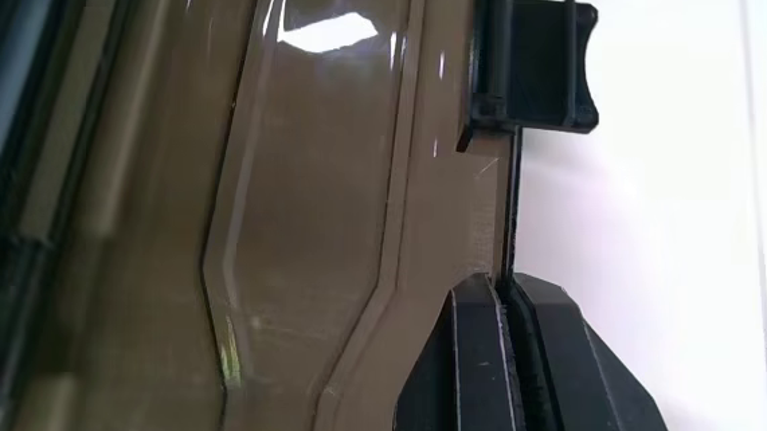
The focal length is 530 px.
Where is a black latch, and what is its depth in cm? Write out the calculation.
Pixel: (529, 42)
Edge pixels: (470, 46), (584, 46)
Apparent span = 584 − 470 = 114 px
True span ≈ 2.5 cm
Depth = focal length × true span / apparent span = 530 × 2.5 / 114 = 11.6 cm
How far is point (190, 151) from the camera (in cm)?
12.1
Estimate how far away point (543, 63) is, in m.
0.109
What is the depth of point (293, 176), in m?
0.124
